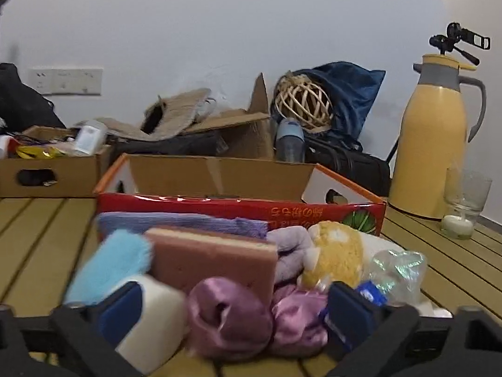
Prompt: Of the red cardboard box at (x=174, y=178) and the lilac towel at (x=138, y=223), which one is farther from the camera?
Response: the red cardboard box

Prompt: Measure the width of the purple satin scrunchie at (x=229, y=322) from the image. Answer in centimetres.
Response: 5.2 cm

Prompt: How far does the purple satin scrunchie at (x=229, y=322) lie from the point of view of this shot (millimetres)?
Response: 195 mm

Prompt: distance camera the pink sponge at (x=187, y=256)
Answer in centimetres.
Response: 23.7 cm

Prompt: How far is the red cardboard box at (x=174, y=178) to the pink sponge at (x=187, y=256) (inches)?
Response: 13.0 in

